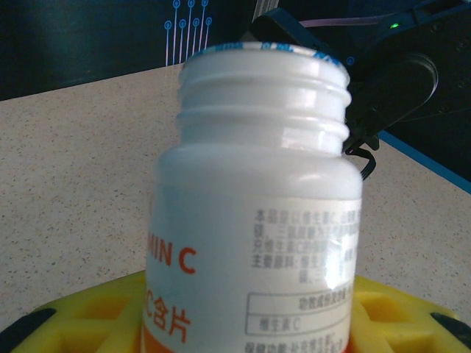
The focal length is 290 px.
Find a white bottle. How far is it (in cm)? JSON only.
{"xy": [252, 239], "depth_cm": 4.8}
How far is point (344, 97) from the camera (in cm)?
5.9
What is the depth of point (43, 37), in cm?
42.9
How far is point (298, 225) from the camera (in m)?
0.049
